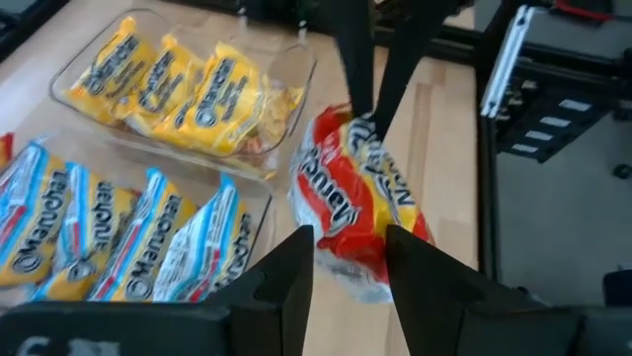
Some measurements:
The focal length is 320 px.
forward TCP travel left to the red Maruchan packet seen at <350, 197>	1 centimeter.
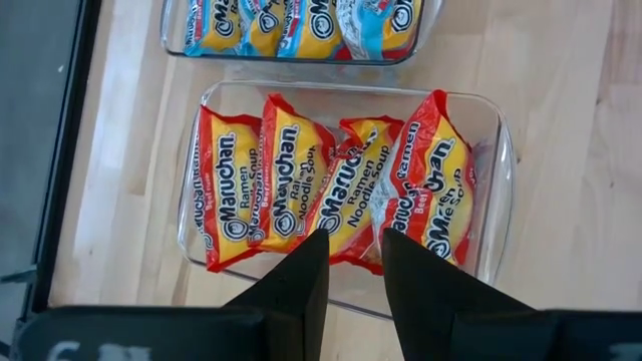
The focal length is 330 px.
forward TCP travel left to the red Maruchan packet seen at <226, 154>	17 centimeters.
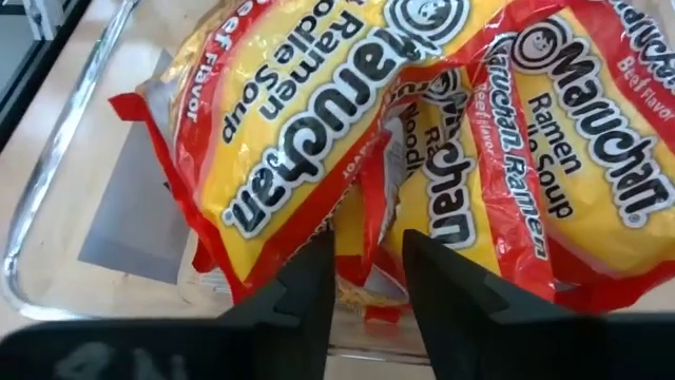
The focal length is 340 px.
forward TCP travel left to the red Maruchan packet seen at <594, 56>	4 centimeters.
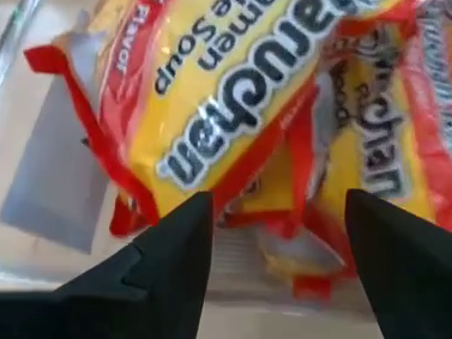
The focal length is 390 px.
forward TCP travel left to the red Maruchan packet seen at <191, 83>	2 centimeters.
